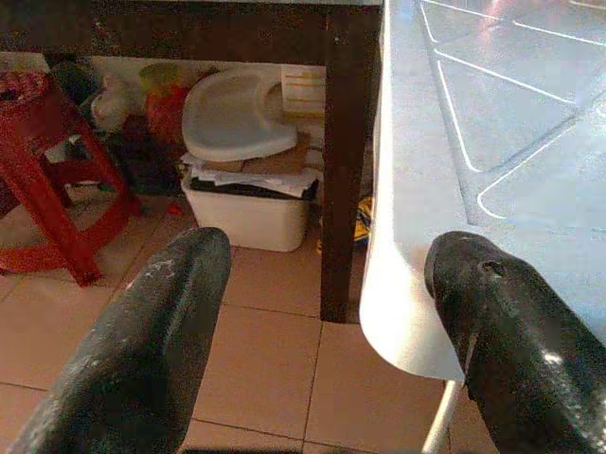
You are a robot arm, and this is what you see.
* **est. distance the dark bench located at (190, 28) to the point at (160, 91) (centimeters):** 61.1
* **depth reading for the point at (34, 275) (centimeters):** 96.6
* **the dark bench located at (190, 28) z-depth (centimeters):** 47.4
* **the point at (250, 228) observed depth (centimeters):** 93.8
